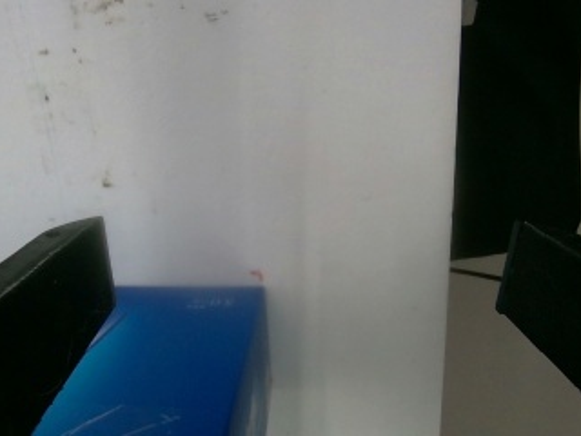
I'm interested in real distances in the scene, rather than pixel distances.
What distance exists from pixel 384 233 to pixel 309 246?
0.056m

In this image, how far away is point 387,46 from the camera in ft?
0.870

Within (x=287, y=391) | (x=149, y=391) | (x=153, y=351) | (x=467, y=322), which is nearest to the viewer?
(x=149, y=391)

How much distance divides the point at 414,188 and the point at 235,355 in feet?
0.555

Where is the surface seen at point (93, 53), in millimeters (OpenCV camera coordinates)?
(-141, -118, 273)

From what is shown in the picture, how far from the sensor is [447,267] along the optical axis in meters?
0.303

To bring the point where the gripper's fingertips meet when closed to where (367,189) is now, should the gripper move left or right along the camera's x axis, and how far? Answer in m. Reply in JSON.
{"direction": "right", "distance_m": 0.053}

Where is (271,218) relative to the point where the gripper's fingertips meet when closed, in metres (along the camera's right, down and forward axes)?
(-0.017, -0.007, 0.185)

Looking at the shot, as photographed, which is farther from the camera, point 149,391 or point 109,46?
point 109,46

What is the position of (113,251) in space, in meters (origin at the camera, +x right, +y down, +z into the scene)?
(-0.144, 0.027, 0.311)

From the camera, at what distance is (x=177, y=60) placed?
0.892ft

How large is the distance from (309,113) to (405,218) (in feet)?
0.340

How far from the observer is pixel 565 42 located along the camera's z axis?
336mm

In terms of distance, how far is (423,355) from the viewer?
12.69 inches

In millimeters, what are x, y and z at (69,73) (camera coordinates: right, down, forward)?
(-161, -106, 277)

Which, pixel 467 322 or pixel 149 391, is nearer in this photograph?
pixel 149 391

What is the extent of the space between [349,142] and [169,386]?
0.633ft

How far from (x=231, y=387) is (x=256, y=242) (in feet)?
0.411

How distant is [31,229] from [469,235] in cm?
40.2

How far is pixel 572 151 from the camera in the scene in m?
0.351

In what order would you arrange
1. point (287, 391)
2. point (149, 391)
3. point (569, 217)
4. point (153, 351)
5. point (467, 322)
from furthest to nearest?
point (467, 322) > point (569, 217) > point (287, 391) > point (153, 351) > point (149, 391)

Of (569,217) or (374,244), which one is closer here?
(374,244)

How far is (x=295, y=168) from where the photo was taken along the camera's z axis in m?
0.288

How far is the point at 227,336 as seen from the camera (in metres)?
0.244

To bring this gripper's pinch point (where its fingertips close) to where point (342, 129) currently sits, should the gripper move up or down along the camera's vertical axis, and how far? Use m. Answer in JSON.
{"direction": "up", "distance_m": 0.069}

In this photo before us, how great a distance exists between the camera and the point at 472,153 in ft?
1.245

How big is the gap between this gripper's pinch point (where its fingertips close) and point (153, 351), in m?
0.159
